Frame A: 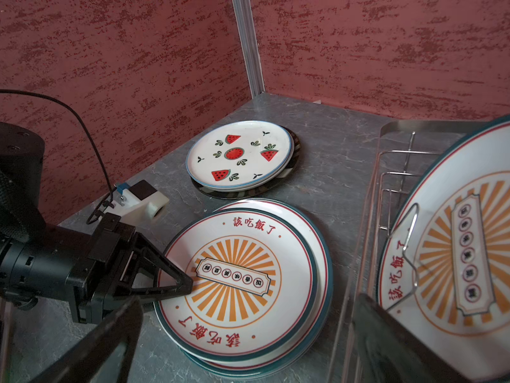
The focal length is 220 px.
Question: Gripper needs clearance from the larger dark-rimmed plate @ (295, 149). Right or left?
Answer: left

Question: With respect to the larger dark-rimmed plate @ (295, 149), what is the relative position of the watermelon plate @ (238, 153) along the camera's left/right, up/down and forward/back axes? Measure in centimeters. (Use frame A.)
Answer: left by 10.9 cm / down by 0.3 cm / forward by 2.8 cm

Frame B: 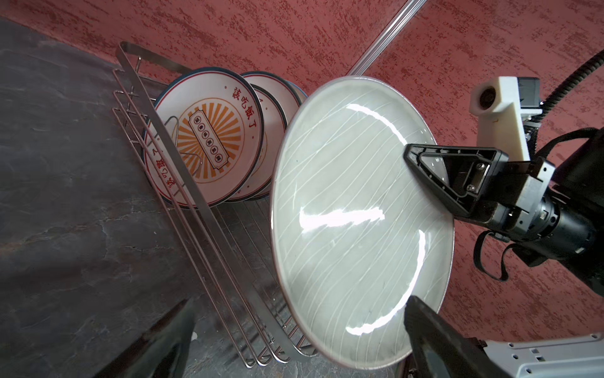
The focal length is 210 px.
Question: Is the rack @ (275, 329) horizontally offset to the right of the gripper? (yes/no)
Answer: no

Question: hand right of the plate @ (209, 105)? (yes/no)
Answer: yes

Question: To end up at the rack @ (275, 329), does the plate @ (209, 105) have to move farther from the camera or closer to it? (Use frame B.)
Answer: closer

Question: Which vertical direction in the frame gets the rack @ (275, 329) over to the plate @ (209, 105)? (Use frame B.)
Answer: up

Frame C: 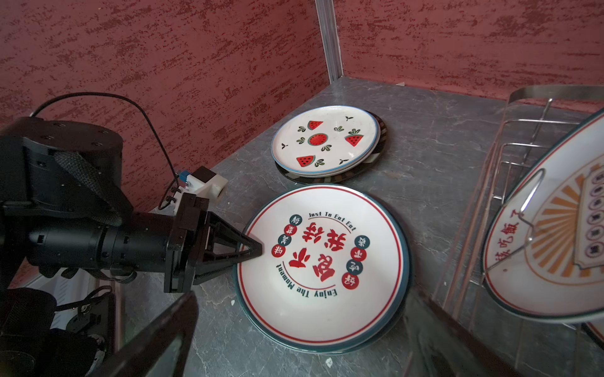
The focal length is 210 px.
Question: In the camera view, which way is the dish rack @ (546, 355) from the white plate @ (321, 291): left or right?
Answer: right

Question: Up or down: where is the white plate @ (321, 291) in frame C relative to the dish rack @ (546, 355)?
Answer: up

